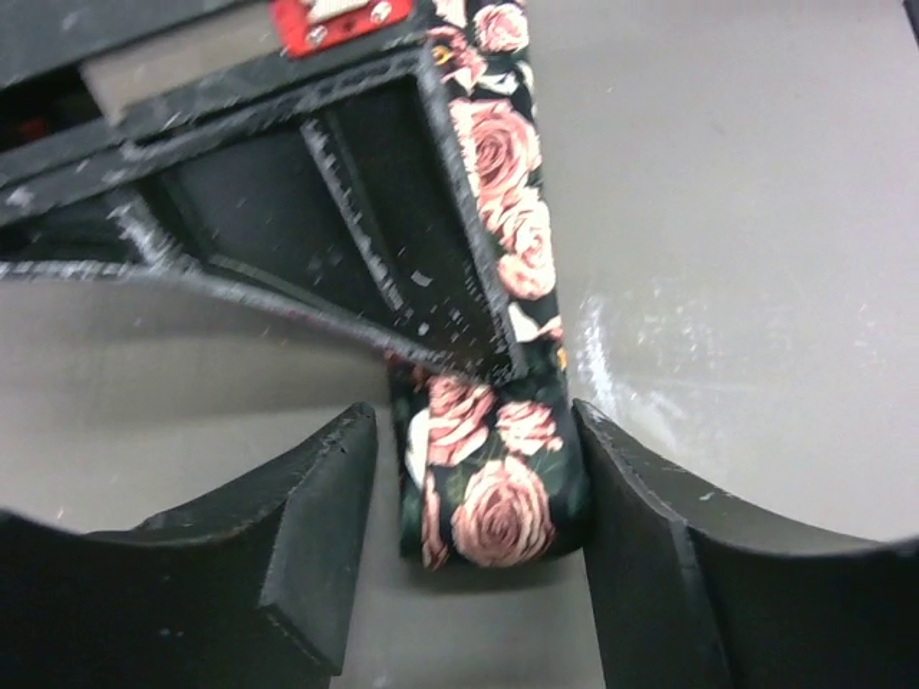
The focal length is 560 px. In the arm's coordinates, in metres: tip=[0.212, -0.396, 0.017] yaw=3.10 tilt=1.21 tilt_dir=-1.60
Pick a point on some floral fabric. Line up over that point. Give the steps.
Floral fabric: at (496, 491)
Going straight down, the gripper lands at: (470, 417)
Gap right in the picture ≈ 0.007 m
Gap up in the picture ≈ -0.020 m
Picture right, in the arm's axes = (cos(yaw), sin(yaw)) = (cos(3.10), sin(3.10)) = (-0.999, 0.042)
Picture up, in the arm's axes = (-sin(yaw), cos(yaw)) = (-0.042, -0.999)
Move = gap right × picture right + gap up × picture up = 0.007 × (-0.999, 0.042) + (-0.020) × (-0.042, -0.999) = (-0.006, 0.020) m
New position = tip + move = (0.212, -0.396) + (-0.006, 0.020) = (0.206, -0.376) m
Length of the move = √((-0.006)² + 0.020²) = 0.021 m
Lined up already (within 0.02 m)? 0.021 ≥ 0.02, so no
